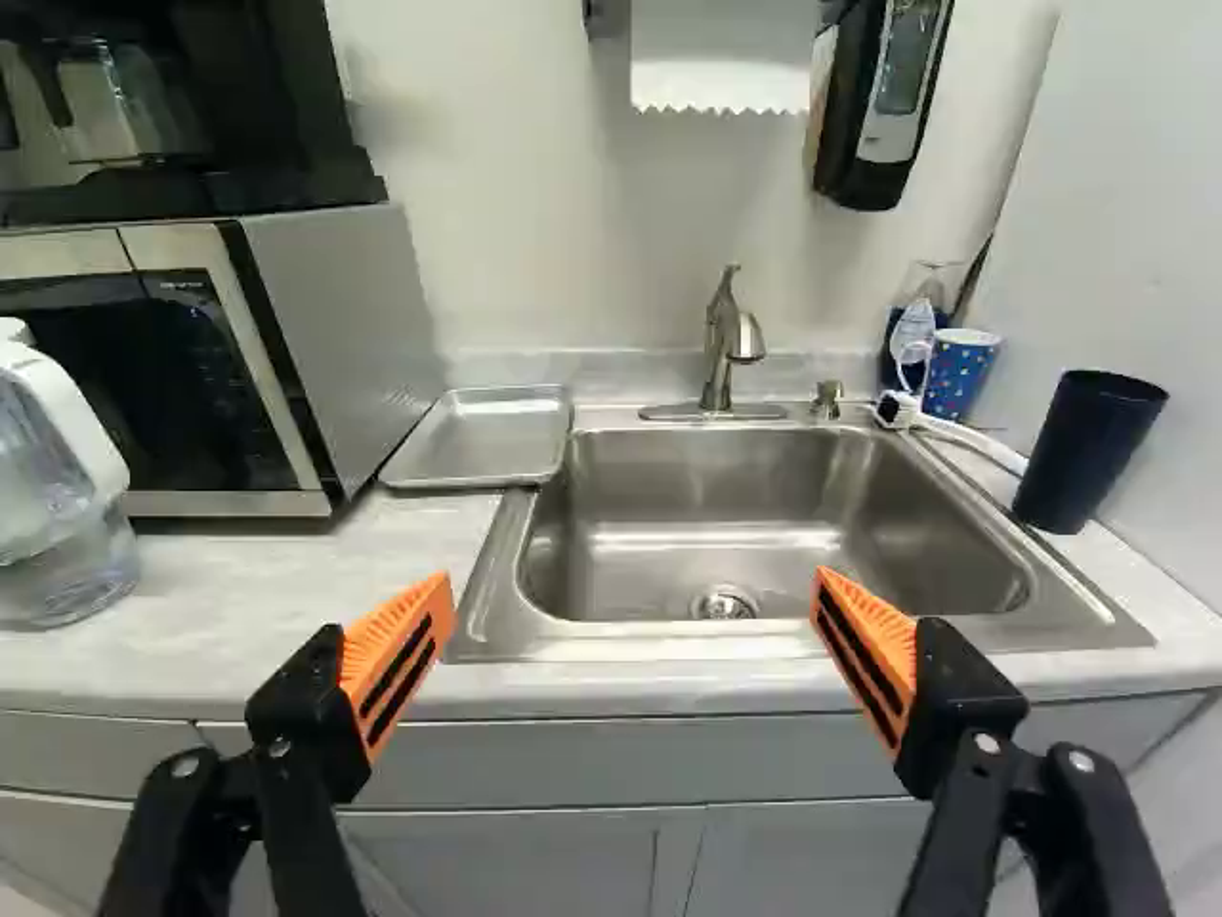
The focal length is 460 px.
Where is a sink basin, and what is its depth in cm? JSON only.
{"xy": [762, 518], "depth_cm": 80.8}
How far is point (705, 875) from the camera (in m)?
0.565
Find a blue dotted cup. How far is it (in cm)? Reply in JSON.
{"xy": [959, 373], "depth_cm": 68.7}
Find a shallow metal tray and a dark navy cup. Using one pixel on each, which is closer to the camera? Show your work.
Shallow metal tray: at (485, 438), depth ~ 70.9 cm
Dark navy cup: at (1087, 449), depth ~ 46.0 cm
Comparison: 46.0 < 70.9
Closer to the camera: dark navy cup
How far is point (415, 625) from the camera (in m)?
0.151
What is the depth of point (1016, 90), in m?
0.639
